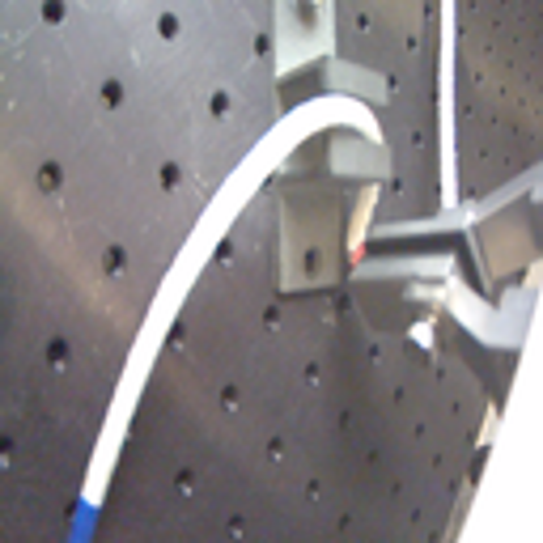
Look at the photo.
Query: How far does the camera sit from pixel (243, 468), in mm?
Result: Close to 143 mm.
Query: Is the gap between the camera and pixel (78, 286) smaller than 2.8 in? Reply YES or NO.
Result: NO
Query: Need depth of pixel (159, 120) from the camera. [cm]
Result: About 12.3 cm.
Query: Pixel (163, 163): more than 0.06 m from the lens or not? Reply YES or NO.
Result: YES
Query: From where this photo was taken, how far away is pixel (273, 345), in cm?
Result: It's roughly 15.0 cm from the lens.
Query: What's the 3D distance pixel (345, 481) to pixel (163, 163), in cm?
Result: They're about 11.7 cm apart.
